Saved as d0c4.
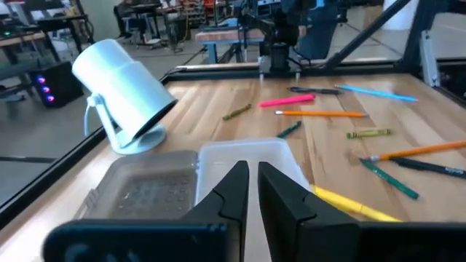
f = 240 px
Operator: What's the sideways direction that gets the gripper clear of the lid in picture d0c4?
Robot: right
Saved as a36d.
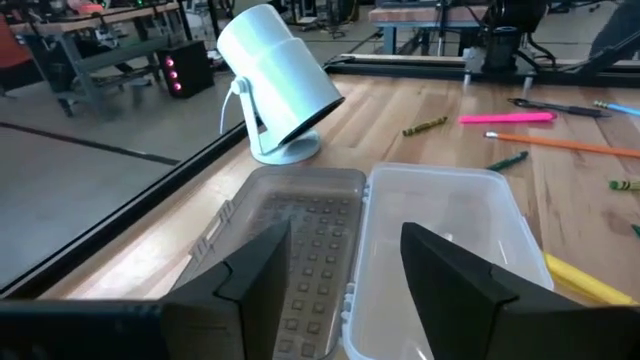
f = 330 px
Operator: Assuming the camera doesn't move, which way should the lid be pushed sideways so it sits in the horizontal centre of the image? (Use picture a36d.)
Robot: left
